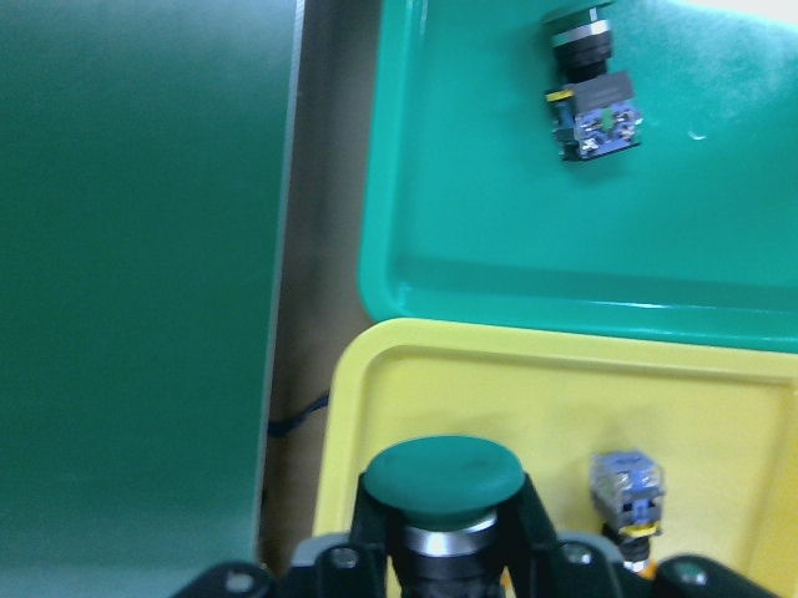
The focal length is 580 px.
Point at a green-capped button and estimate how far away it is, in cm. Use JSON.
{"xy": [442, 480], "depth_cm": 14.0}
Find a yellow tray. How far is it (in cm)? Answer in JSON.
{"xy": [557, 398], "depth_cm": 34.2}
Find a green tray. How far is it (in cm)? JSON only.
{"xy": [663, 239], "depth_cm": 33.9}
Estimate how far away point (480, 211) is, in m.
0.32
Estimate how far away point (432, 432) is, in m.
0.33
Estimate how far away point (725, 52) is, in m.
0.32
